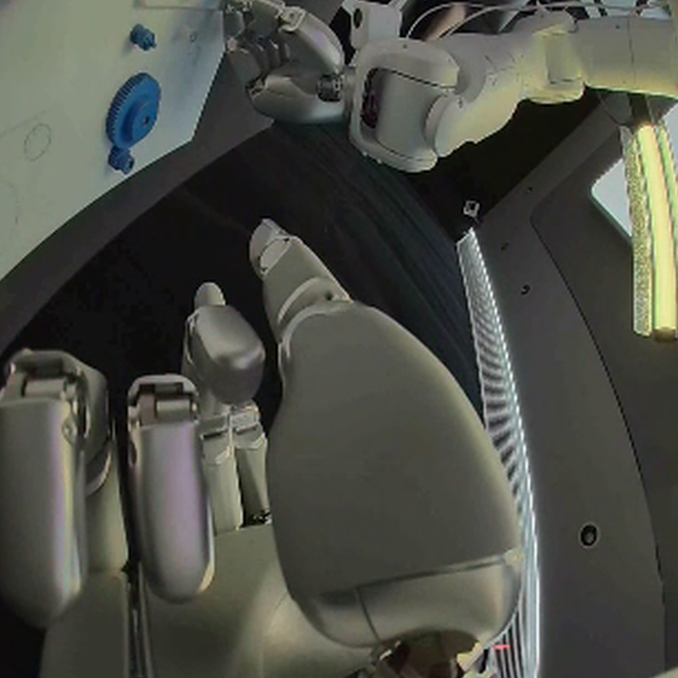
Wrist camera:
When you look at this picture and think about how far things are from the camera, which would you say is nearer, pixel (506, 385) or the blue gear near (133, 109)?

The blue gear near (133, 109)

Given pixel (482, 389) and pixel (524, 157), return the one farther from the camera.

Pixel (524, 157)

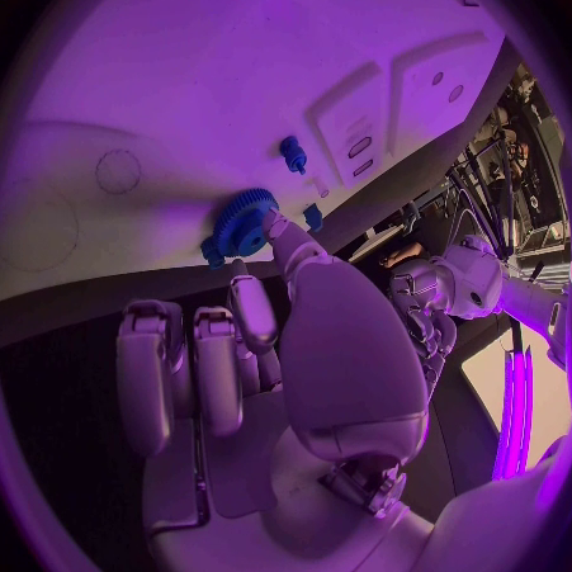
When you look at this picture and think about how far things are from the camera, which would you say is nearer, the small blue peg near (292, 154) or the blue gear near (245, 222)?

The small blue peg

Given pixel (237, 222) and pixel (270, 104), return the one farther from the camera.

Pixel (237, 222)

